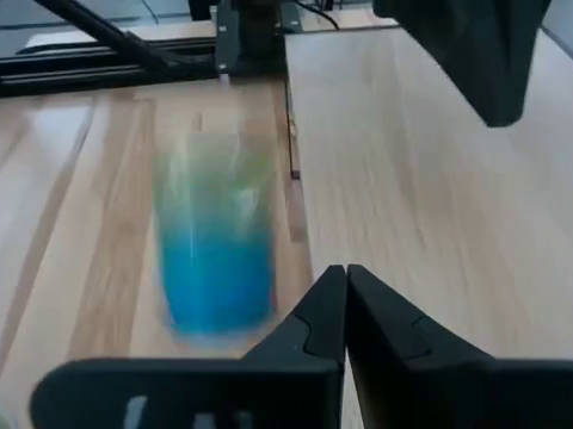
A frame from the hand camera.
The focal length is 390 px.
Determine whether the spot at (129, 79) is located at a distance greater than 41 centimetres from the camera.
yes
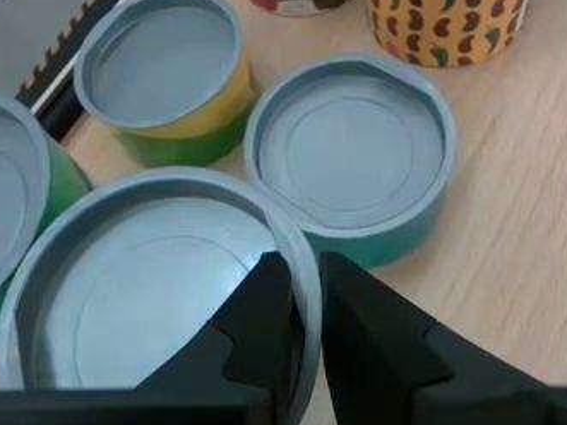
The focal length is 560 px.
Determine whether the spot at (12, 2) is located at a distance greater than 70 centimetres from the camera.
yes
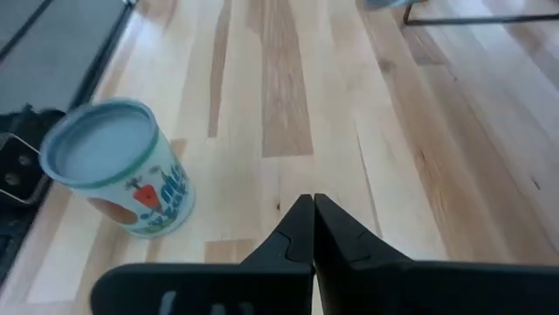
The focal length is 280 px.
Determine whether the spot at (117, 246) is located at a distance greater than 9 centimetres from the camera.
yes
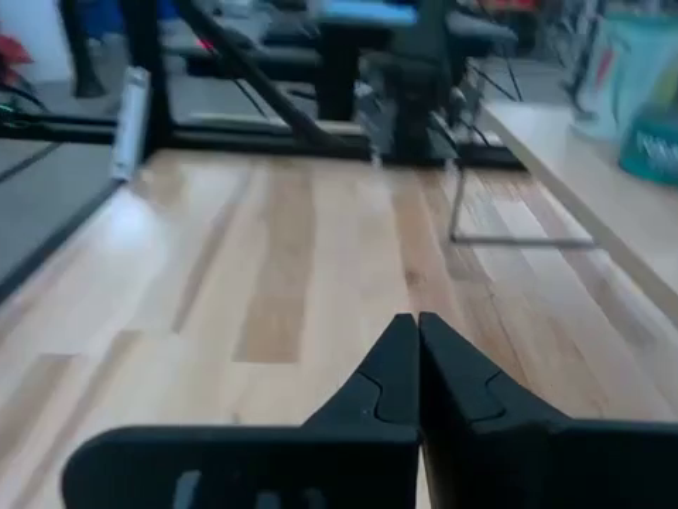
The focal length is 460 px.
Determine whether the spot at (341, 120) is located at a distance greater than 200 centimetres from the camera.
no
